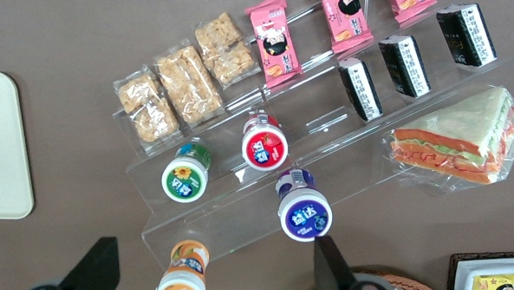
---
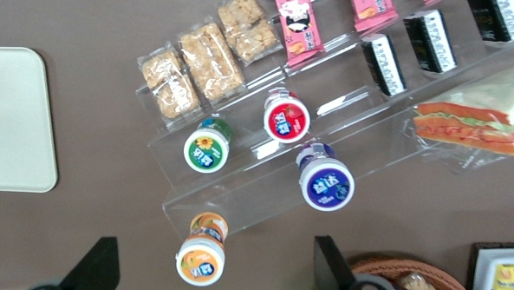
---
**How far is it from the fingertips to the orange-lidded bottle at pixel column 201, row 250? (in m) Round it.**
0.24 meters

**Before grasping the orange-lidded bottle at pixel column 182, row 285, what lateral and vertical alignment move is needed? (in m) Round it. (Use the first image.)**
0.06 meters to the left, 0.15 meters down

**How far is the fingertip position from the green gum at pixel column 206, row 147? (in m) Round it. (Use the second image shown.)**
0.26 meters

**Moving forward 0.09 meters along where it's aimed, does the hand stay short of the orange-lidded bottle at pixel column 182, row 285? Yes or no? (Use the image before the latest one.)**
yes

